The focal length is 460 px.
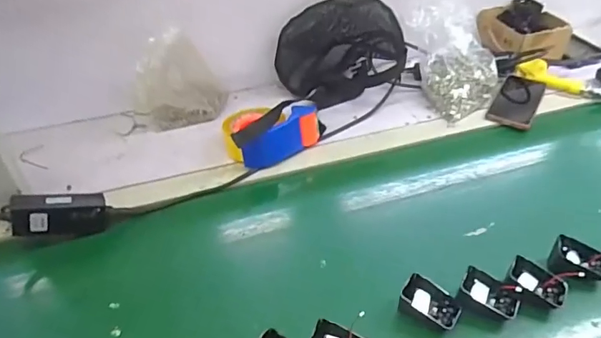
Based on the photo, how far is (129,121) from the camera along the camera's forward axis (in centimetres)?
88.2

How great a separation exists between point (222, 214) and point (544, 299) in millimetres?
493

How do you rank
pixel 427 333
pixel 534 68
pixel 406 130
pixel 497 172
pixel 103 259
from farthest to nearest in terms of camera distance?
pixel 534 68
pixel 406 130
pixel 497 172
pixel 103 259
pixel 427 333

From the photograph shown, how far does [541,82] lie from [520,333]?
1.951ft

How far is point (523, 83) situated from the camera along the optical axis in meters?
1.001

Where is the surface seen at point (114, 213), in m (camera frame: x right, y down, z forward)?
(-0.267, 0.064, 0.659)

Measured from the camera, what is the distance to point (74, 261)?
65.5 centimetres

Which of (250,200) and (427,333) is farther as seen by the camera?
(250,200)

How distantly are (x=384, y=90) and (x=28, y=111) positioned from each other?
625 millimetres

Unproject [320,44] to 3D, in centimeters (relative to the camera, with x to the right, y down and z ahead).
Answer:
(3.8, -24.2, 92.0)

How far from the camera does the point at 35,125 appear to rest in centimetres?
69.8

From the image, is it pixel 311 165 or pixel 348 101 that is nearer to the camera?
pixel 311 165

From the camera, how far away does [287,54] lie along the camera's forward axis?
914mm

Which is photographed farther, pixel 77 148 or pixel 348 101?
pixel 348 101

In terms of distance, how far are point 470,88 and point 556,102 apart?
18.2cm

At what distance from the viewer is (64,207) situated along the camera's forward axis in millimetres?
632

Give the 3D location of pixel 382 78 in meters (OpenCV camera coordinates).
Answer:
(0.163, -0.180, 0.934)

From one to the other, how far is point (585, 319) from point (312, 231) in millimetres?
440

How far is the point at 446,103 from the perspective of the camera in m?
0.863

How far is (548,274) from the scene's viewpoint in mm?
564

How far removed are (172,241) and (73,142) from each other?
0.244 m

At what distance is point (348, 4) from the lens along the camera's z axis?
2.881 feet

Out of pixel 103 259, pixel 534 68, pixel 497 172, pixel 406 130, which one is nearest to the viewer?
pixel 103 259
